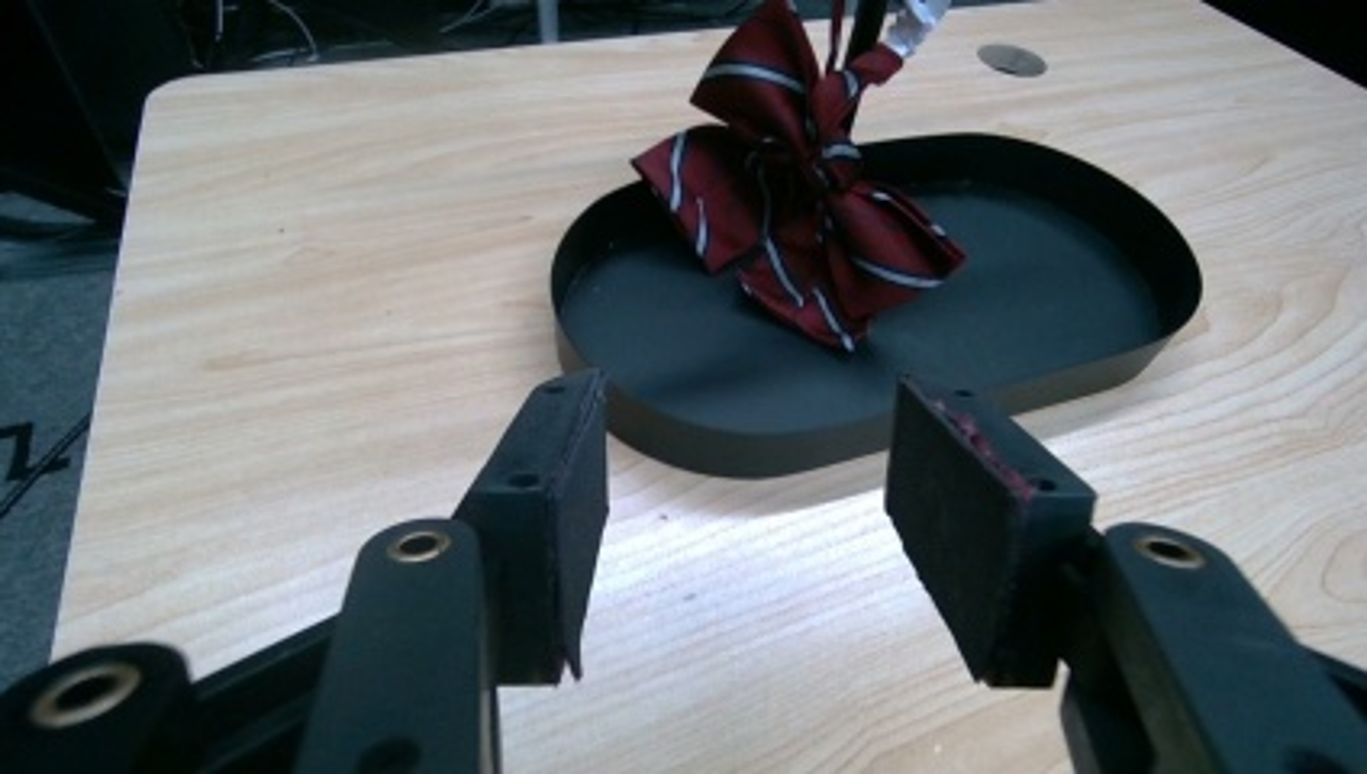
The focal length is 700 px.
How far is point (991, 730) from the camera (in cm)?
21.1
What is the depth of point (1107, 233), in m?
0.37
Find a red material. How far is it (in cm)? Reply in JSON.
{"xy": [833, 246], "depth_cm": 29.6}
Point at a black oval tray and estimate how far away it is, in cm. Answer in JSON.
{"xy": [736, 401], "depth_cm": 27.9}
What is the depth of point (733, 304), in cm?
31.3
